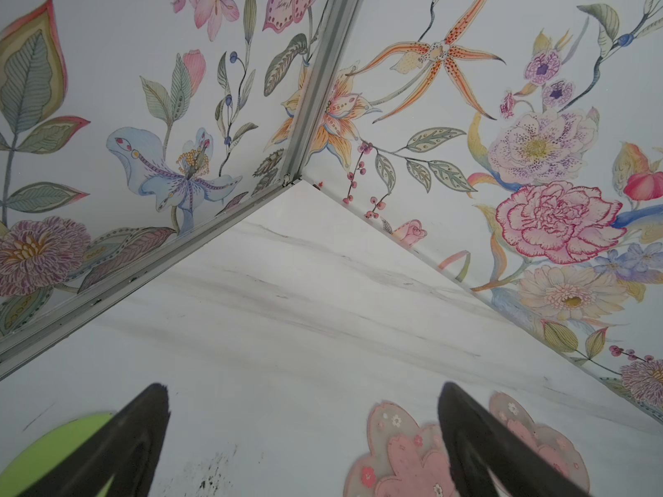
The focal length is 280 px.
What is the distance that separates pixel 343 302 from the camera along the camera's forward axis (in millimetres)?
395

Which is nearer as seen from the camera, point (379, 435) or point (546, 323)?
point (379, 435)

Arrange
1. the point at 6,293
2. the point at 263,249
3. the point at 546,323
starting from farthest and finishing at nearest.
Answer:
the point at 546,323, the point at 263,249, the point at 6,293

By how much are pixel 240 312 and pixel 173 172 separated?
0.187 meters

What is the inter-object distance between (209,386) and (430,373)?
27.1cm

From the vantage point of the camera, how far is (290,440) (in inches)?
10.10

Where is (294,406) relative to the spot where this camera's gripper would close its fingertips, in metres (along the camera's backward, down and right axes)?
(-0.182, 0.097, -0.027)

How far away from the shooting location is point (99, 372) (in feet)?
0.733

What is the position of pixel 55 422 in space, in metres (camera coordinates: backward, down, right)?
(-0.192, 0.123, -0.208)

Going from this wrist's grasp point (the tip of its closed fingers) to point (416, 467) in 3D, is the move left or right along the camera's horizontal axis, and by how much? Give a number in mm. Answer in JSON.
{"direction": "right", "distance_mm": 92}

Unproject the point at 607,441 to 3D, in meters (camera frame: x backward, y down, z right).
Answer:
(-0.429, 0.246, 0.372)

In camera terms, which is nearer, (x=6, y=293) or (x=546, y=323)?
(x=6, y=293)

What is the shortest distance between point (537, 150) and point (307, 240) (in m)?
0.371

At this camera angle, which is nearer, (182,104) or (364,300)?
(182,104)

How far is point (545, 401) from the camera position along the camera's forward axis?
43.1cm

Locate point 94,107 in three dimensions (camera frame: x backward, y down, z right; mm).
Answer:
(-215, -112, -202)

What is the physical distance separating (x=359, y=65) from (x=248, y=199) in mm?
301

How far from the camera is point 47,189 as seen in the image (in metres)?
0.215

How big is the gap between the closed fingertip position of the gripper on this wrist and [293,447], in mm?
201

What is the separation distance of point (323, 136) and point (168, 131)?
0.331m

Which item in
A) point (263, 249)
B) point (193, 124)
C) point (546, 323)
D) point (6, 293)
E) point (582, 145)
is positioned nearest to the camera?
point (6, 293)

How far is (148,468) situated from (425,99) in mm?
534

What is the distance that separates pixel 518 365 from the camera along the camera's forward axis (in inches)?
18.06

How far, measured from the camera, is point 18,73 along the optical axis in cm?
16.3

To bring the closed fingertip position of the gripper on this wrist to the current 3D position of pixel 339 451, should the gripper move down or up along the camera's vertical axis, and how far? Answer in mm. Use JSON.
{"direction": "down", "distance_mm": 130}

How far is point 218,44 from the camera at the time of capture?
289mm

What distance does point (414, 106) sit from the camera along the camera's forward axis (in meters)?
0.485
